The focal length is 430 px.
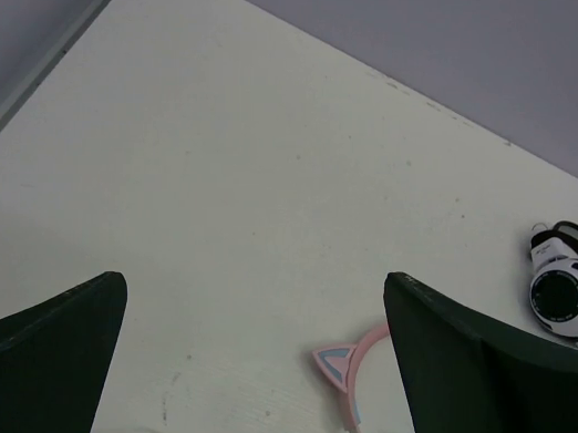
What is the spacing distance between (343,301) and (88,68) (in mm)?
404

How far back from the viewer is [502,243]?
633mm

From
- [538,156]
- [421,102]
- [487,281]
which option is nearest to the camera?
[487,281]

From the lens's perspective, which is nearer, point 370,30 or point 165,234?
point 165,234

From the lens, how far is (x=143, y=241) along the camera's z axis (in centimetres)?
43.5

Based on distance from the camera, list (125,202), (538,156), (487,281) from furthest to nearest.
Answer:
1. (538,156)
2. (487,281)
3. (125,202)

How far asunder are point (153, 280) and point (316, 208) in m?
0.215

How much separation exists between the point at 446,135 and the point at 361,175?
0.656ft

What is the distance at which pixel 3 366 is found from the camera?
7.9 centimetres

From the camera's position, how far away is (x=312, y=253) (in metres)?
0.505

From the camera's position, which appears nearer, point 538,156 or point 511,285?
point 511,285

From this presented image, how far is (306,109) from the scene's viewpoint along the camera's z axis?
23.91 inches

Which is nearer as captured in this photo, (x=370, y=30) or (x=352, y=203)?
(x=352, y=203)

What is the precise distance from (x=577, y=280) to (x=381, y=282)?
9.43 inches

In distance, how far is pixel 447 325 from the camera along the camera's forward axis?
9.8 centimetres

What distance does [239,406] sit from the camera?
39.8 centimetres

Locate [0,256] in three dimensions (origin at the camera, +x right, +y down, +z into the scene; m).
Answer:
(-0.262, 0.036, 0.378)

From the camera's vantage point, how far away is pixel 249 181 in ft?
1.699

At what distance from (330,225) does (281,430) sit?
0.783ft

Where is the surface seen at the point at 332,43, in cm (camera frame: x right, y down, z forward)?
(6.8, -27.1, 69.1)

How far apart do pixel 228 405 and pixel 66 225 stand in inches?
9.20

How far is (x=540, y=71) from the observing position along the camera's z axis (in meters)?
0.651

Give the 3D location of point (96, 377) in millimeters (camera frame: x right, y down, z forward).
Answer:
(-57, 47, 123)
